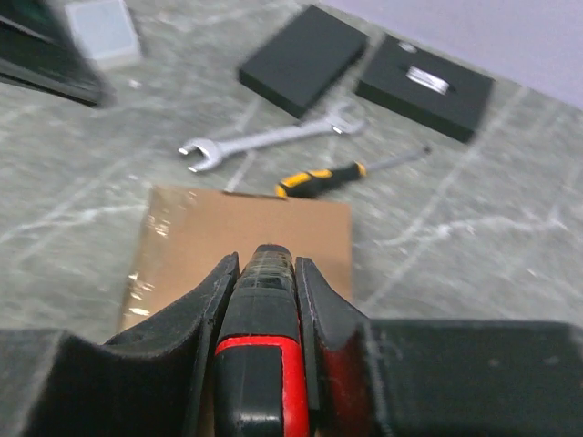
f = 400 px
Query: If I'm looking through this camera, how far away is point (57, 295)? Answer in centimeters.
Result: roughly 37.2 cm
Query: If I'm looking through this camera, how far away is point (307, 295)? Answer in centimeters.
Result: roughly 10.4 cm
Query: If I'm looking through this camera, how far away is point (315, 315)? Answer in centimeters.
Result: roughly 9.0 cm
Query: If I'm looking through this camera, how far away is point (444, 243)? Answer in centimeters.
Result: roughly 43.4 cm
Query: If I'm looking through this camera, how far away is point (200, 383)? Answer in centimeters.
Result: roughly 7.9 cm
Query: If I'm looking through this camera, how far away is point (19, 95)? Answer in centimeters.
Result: roughly 46.6 cm
